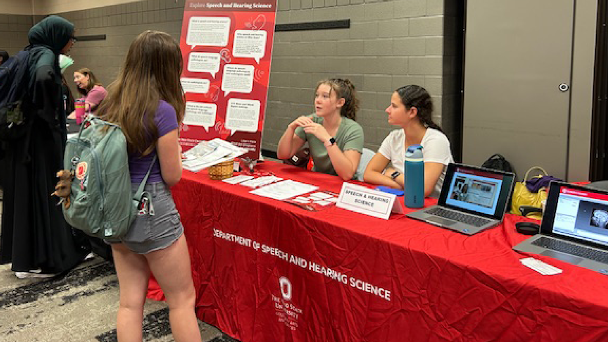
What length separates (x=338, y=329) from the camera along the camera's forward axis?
2.02 metres

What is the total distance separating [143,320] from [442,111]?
2.56 metres

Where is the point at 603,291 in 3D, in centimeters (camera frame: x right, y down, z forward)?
(76, 31, 137)

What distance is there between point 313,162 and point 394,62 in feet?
5.16

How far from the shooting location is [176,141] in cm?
184

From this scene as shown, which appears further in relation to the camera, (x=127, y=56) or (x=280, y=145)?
(x=280, y=145)

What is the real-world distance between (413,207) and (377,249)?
39cm

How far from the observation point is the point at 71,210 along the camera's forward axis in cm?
180

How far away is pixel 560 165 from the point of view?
134 inches

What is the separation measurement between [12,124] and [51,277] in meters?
0.97

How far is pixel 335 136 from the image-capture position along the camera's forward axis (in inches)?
118

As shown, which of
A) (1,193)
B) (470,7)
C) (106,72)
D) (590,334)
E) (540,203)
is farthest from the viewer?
(106,72)

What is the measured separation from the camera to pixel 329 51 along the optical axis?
4.82 metres

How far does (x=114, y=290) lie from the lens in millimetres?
3175

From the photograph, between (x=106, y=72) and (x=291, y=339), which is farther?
(x=106, y=72)

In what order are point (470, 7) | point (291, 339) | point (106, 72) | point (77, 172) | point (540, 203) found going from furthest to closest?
point (106, 72) → point (470, 7) → point (540, 203) → point (291, 339) → point (77, 172)

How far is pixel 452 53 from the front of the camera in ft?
13.2

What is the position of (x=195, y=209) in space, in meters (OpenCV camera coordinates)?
(-0.54, 0.19, 2.69)

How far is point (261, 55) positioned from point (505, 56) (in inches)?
65.4

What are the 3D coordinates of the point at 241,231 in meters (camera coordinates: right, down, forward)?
(-0.28, 0.27, 2.42)

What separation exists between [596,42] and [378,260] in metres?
2.23

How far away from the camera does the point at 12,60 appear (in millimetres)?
3231
